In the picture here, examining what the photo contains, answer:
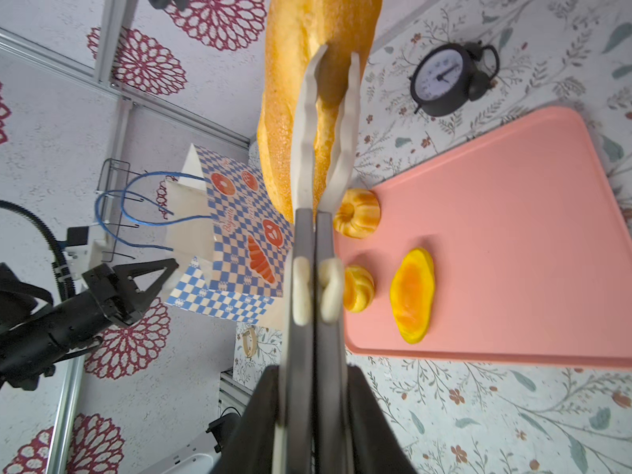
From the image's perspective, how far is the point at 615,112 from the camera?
0.280 metres

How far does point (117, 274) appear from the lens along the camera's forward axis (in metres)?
0.368

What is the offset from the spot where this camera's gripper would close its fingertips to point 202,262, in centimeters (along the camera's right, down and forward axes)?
(-14.9, -1.8, 25.3)

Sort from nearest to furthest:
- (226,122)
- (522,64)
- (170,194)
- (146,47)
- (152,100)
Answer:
(522,64), (170,194), (146,47), (152,100), (226,122)

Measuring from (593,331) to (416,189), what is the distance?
256mm

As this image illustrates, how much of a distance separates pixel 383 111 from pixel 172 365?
0.816m

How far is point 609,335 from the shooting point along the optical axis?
26.2cm

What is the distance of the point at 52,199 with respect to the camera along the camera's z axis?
24.24 inches

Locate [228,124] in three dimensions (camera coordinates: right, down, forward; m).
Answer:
(-0.296, -0.357, 0.884)

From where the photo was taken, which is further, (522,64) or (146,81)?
(146,81)

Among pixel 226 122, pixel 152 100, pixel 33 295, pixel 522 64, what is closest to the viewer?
pixel 33 295

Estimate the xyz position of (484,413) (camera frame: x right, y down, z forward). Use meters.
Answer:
(0.206, 0.203, 0.331)

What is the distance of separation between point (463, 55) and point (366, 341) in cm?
43.7

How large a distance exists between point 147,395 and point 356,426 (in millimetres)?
863

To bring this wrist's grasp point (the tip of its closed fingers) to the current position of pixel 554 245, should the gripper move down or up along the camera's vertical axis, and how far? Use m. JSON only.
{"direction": "up", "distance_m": 0.040}

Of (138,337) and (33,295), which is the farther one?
(138,337)

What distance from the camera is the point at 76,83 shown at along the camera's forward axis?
664mm

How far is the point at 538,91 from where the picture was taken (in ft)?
1.085

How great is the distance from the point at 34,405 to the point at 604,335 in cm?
96.1

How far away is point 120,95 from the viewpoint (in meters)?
0.709

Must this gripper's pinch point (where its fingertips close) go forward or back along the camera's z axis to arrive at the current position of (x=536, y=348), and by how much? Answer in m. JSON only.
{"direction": "forward", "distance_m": 0.205}

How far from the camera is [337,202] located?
9.8 centimetres

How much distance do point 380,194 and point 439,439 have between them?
35.3cm

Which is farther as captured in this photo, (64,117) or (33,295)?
(64,117)

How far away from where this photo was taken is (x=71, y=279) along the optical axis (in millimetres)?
363

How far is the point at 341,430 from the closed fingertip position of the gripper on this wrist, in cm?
3.3

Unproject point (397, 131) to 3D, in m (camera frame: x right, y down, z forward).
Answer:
(0.147, -0.180, 0.478)
